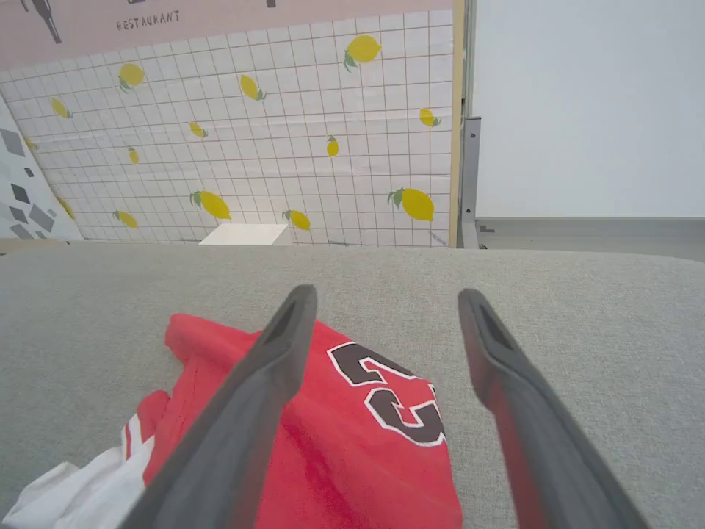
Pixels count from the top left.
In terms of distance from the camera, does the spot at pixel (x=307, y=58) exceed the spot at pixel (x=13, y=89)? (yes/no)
No

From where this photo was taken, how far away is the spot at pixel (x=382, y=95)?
31.0 inches

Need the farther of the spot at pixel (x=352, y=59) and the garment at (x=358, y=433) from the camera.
The spot at pixel (x=352, y=59)

